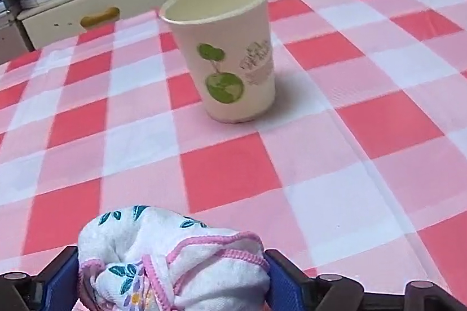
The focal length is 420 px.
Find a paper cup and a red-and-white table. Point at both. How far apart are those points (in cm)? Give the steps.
Paper cup: pixel (224, 50), depth: about 22.7 cm
Red-and-white table: pixel (421, 115), depth: about 21.4 cm
Gap in the image plane: about 12.2 cm
Depth gap = 22.7 - 21.4 = 1.3 cm
Straight-line distance = sqrt(gap in the image plane^2 + depth gap^2) = sqrt(12.2^2 + 1.3^2) = 12.3 cm
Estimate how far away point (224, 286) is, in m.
0.10
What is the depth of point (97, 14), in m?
1.28
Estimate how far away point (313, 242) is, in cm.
17.6
